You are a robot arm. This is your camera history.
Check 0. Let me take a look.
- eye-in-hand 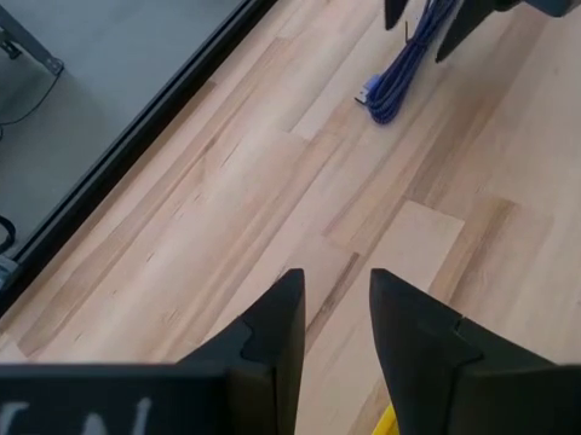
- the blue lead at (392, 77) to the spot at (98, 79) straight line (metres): 2.255
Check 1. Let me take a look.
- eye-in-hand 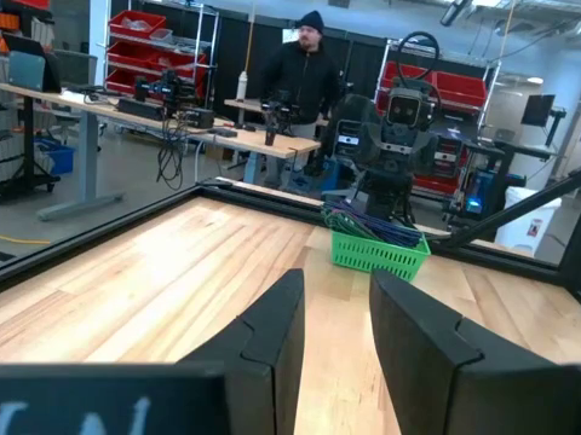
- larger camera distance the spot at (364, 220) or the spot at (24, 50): spot at (24, 50)
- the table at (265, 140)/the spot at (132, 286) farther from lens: table at (265, 140)
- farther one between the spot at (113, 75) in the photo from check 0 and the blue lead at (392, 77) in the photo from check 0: spot at (113, 75) in the photo from check 0
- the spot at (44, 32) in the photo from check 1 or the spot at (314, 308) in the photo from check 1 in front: spot at (314, 308) in the photo from check 1
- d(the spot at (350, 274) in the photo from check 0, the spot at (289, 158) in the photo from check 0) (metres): 0.115
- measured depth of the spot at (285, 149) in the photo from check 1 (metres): 2.038
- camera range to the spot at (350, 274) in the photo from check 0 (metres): 0.256
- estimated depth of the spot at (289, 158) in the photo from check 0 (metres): 0.322
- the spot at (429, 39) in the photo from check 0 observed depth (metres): 0.330
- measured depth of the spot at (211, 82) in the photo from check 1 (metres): 4.786
